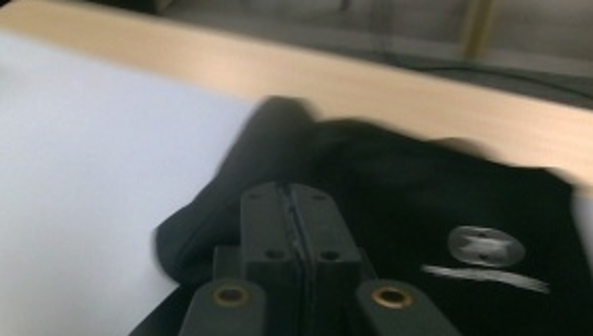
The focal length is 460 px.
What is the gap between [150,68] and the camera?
41.7 cm

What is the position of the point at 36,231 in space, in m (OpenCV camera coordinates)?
(-0.161, 0.039, 0.266)

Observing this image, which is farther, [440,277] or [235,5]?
[235,5]

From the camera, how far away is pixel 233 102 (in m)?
0.34

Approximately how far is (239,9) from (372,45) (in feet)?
1.54

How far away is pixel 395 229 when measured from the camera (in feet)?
0.79

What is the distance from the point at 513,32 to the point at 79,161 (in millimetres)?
1301

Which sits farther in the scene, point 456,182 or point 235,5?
point 235,5

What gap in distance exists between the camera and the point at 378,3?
1461mm

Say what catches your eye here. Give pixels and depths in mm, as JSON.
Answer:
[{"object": "black cloth", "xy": [482, 195], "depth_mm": 258}, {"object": "small white logo", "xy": [484, 248], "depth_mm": 234}]

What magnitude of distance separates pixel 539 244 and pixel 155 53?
1.161 feet

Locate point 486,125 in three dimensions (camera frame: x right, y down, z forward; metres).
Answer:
(0.133, -0.029, 0.344)

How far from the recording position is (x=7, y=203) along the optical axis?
0.28 metres

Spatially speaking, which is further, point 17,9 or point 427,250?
point 17,9

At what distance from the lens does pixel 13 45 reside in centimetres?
42.3

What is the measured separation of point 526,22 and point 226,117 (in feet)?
4.18

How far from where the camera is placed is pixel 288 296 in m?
0.08

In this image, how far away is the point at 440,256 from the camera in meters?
0.23
